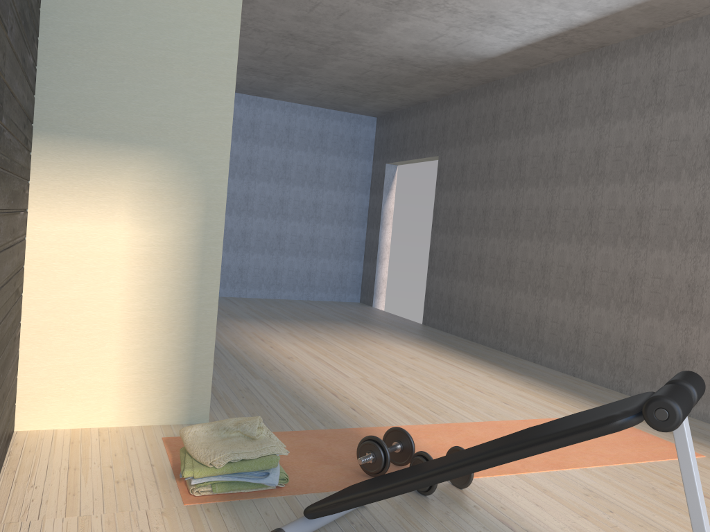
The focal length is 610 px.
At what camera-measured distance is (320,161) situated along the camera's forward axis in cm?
882

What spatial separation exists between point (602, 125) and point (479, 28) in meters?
1.29

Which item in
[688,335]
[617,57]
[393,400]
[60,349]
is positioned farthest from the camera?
[617,57]

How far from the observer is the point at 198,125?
9.89 feet

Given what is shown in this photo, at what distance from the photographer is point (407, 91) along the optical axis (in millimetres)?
7279

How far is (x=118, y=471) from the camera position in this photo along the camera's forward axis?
247 centimetres

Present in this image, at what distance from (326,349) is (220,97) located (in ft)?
9.35

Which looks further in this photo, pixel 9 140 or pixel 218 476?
pixel 218 476

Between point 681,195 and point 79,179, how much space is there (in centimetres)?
389

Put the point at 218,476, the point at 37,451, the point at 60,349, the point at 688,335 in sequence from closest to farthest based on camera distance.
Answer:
the point at 218,476, the point at 37,451, the point at 60,349, the point at 688,335

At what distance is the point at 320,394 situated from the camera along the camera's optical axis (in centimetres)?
390

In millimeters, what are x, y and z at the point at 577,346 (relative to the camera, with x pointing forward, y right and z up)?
(5174, 1870, -674)

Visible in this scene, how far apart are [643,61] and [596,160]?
82cm

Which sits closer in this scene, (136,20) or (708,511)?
(708,511)

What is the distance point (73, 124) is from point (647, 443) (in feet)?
11.3

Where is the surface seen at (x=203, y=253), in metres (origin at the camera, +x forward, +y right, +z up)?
(3.08, -0.76, 0.06)

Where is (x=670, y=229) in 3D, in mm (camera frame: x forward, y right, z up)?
(4417, 2269, 262)

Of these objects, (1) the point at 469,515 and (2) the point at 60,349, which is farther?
(2) the point at 60,349

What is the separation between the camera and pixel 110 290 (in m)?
2.92

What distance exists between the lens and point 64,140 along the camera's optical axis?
279cm

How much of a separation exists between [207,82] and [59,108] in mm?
683

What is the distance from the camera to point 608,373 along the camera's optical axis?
4.85m

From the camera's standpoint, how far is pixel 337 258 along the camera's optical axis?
9051mm
